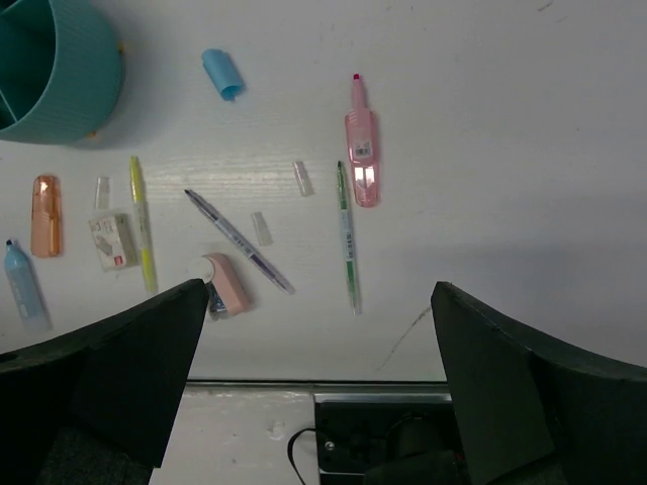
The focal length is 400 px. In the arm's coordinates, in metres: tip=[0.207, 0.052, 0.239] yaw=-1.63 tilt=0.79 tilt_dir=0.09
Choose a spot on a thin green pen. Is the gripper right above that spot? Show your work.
Thin green pen: at (347, 226)
Spot straight below the gripper: (365, 237)
Gap right in the image ≈ -0.017 m
Gap up in the image ≈ 0.010 m
Image right, in the arm's axes = (cos(yaw), sin(yaw)) = (cos(-1.63), sin(-1.63)) = (-0.059, -0.998)
Image up, in the arm's axes = (-sin(yaw), cos(yaw)) = (0.998, -0.059)
Move = gap right × image right + gap up × image up = -0.017 × (-0.059, -0.998) + 0.010 × (0.998, -0.059) = (0.011, 0.016) m
Target = tip + move = (0.207, 0.052) + (0.011, 0.016) = (0.218, 0.068) m
Distance to move = √(0.011² + 0.016²) = 0.019 m
Lined up (within 0.02 m)? 0.019 < 0.02, so yes
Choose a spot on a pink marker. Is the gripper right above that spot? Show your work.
Pink marker: at (360, 120)
Spot straight below the gripper: (365, 237)
Gap right in the image ≈ -0.003 m
Gap up in the image ≈ 0.105 m
Image right, in the arm's axes = (cos(yaw), sin(yaw)) = (cos(-1.63), sin(-1.63)) = (-0.059, -0.998)
Image up, in the arm's axes = (-sin(yaw), cos(yaw)) = (0.998, -0.059)
Move = gap right × image right + gap up × image up = -0.003 × (-0.059, -0.998) + 0.105 × (0.998, -0.059) = (0.105, -0.003) m
Target = tip + move = (0.207, 0.052) + (0.105, -0.003) = (0.312, 0.049) m
Distance to move = √(0.105² + (-0.003)²) = 0.105 m
Lined up (within 0.02 m)? 0.105 ≥ 0.02, so no
